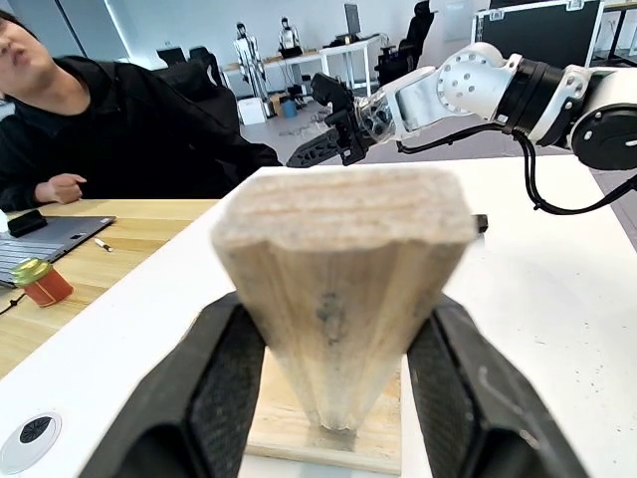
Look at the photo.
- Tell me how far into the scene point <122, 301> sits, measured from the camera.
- It's about 42.3 centimetres away.
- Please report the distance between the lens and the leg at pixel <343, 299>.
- The depth is 6.5 centimetres.
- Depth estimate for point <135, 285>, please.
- 44.7 centimetres.
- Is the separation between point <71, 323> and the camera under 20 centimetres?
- no
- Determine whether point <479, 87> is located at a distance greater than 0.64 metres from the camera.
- no
